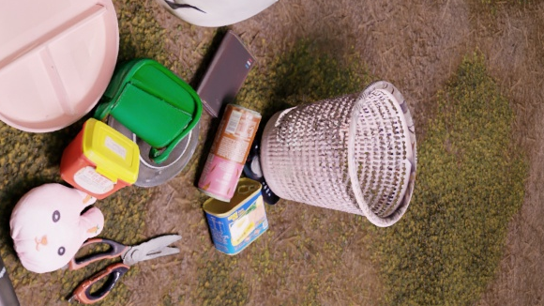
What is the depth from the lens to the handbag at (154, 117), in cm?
120.5
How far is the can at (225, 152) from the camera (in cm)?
134.3
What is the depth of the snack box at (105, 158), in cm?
115.9
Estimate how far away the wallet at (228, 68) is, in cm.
134.4
